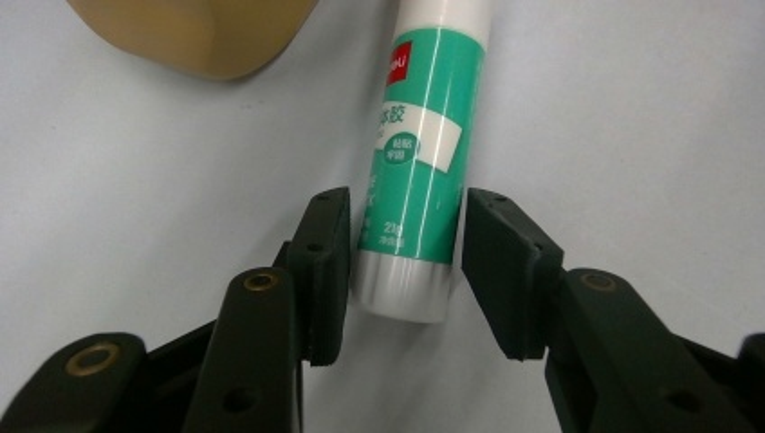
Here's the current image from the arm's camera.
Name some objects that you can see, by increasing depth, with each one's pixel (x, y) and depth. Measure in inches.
1. brown plastic object: [206, 38]; 3.6 in
2. green glue stick: [414, 197]; 3.6 in

